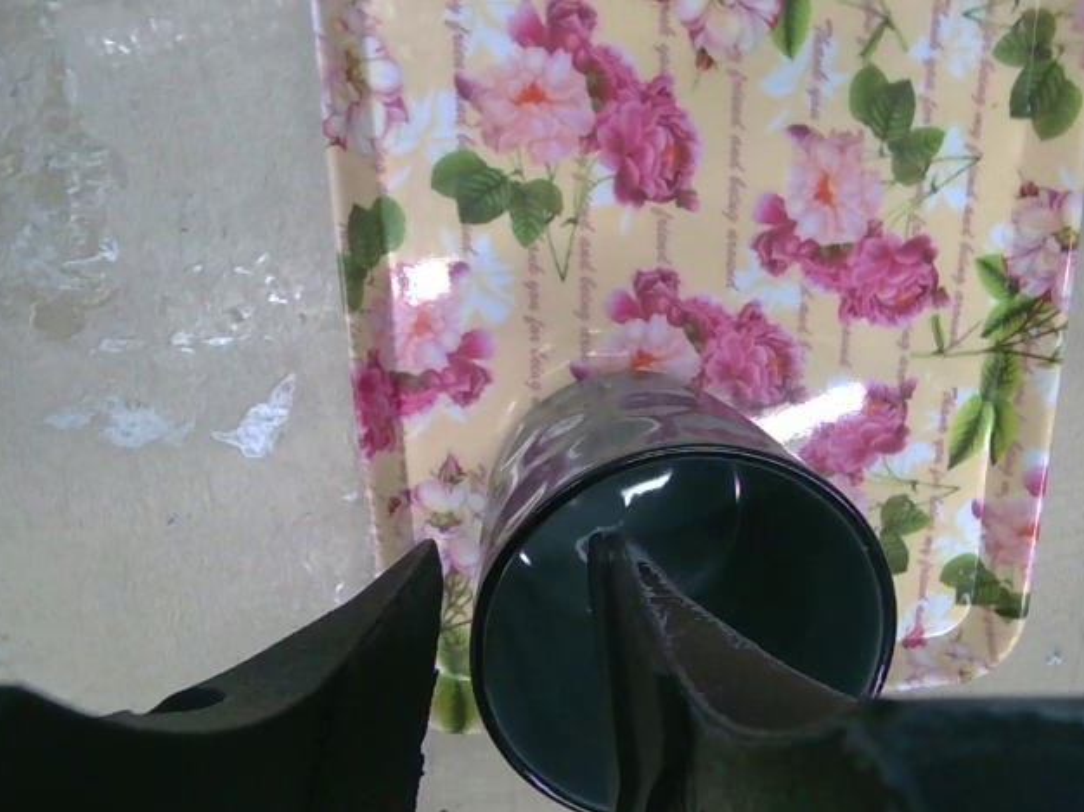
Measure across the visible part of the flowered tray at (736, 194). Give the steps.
True span ≈ 21.4 cm
Edge pixels: (354, 365), (1058, 365)
Span in the image = 1058 − 354 = 704 px
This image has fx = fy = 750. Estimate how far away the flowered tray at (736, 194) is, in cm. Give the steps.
Depth = focal length × true span / span in the image = 750 × 21.4 / 704 = 22.8 cm
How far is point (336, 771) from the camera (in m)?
0.073
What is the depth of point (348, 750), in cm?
7.7
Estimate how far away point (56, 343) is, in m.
0.213
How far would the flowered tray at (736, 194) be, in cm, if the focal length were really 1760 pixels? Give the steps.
Depth = focal length × true span / span in the image = 1760 × 21.4 / 704 = 53.5 cm
